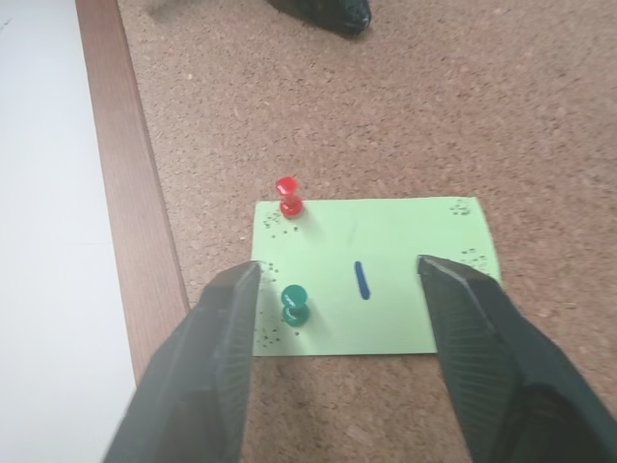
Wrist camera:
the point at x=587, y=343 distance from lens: 4.3 in.
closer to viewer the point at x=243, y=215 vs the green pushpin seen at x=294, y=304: The green pushpin seen at x=294, y=304.
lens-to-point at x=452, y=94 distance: 5.8 in.
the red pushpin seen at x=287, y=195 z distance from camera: 4.4 in.
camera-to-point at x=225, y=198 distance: 5.0 in.
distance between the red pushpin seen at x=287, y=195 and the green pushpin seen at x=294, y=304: 1.3 in.
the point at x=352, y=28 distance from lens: 6.2 in.
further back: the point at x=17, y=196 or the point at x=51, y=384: The point at x=17, y=196.
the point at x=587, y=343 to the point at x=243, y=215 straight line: 4.3 in.
